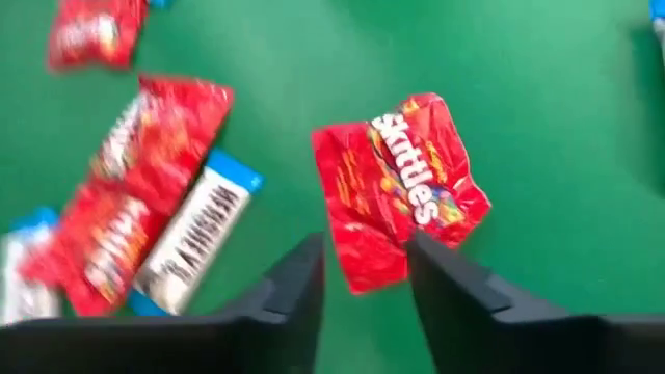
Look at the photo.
### So is the red candy packet seen at 400,187 left of the fingers, or right of them?
right

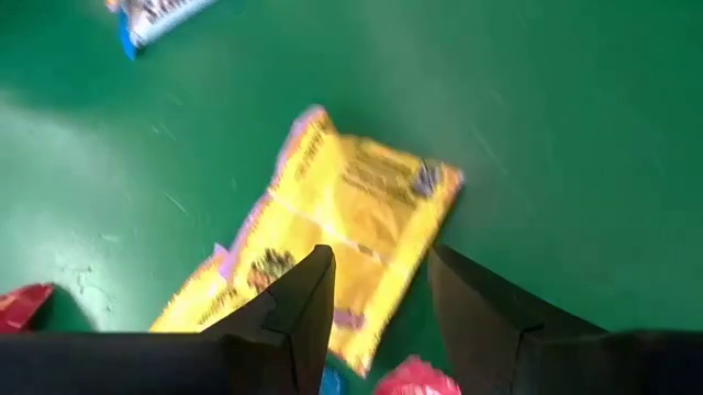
### So is the red packet seen at 20,302 left of the fingers, or right of them?
left

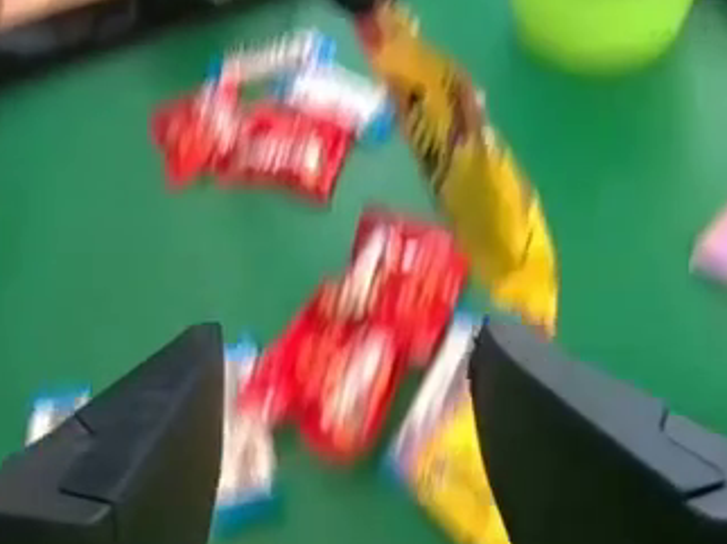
### So is the yellow packet seen at 482,188 left of the fingers, or right of them?
right

